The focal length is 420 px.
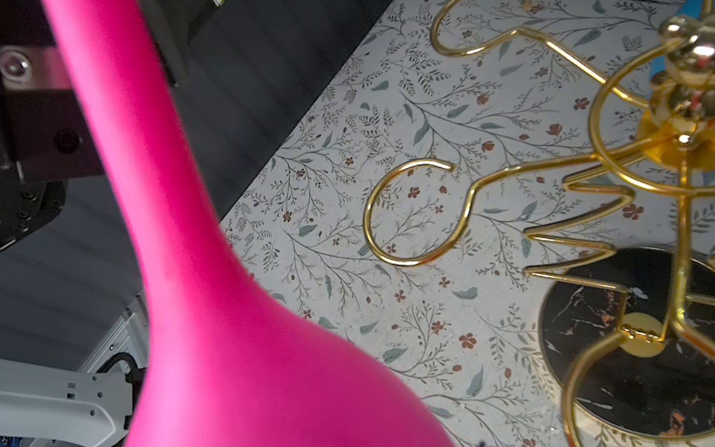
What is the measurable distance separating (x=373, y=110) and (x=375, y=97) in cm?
2.5

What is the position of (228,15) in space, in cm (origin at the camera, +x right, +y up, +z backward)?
(-20.6, 30.4, -65.1)

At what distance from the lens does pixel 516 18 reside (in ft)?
2.05

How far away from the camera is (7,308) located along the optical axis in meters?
0.61

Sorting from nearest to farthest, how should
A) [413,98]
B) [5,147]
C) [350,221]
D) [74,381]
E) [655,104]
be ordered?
[5,147] < [655,104] < [74,381] < [350,221] < [413,98]

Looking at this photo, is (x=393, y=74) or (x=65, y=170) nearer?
(x=65, y=170)

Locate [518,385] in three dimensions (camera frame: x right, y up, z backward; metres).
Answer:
(0.153, -0.147, -0.418)

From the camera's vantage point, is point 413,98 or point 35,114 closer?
point 35,114

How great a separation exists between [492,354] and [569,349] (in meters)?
0.07

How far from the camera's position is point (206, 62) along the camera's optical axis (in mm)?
657

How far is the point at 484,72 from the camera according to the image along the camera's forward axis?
0.61m

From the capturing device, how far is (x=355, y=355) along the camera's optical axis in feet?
0.21

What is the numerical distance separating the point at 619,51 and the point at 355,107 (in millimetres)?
356

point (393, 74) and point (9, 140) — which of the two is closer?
point (9, 140)

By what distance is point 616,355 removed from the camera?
0.38 m

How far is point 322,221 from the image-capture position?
0.62 metres

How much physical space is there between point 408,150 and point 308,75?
0.29m

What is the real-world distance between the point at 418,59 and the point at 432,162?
0.21m

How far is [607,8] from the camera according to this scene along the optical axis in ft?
1.84

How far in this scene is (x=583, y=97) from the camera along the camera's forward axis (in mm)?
523

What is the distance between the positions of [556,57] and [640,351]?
1.164 feet

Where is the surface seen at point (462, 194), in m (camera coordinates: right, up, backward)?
(0.126, 0.033, -0.537)

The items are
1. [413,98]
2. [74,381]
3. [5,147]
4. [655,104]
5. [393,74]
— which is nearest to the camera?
[5,147]
